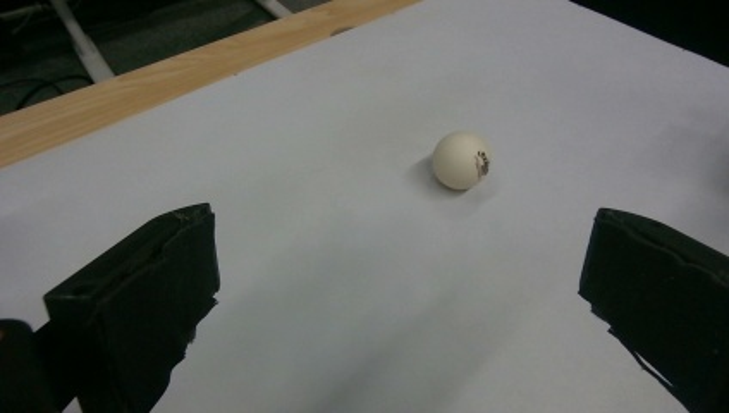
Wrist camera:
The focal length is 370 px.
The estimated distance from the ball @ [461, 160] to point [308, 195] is 107 millimetres.
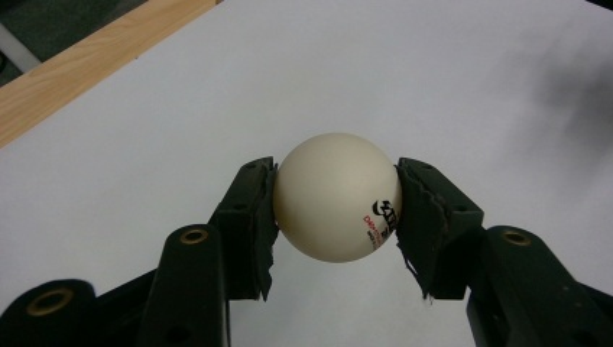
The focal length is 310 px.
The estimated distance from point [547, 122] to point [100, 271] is 403 millimetres.
